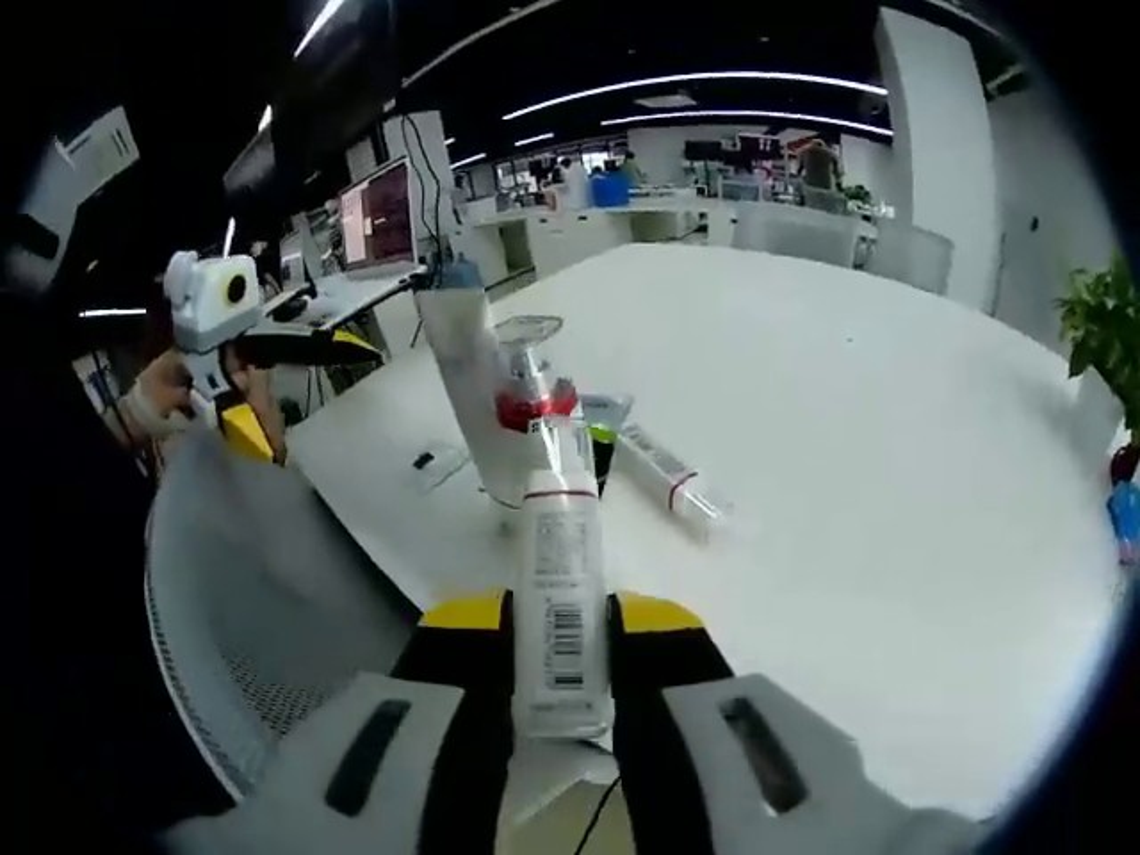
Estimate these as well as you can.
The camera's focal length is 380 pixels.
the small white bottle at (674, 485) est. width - 1.4 inches
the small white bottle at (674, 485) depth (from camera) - 10.4 inches
